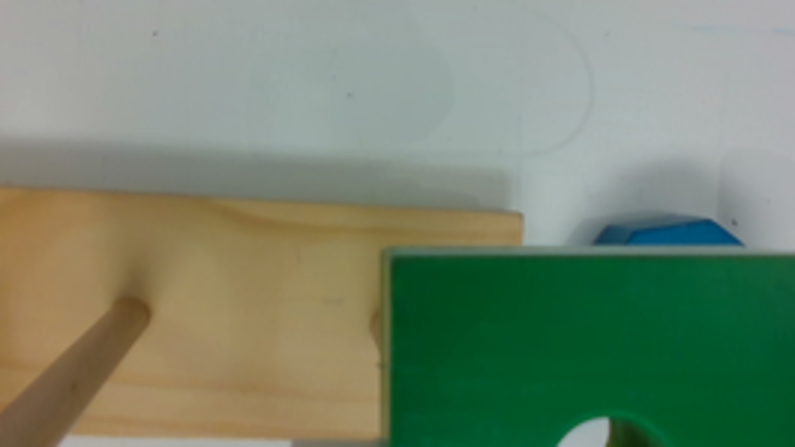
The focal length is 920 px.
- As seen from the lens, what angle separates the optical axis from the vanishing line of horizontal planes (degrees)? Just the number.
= 83
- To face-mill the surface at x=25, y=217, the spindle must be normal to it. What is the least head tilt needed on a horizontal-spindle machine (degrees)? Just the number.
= 89
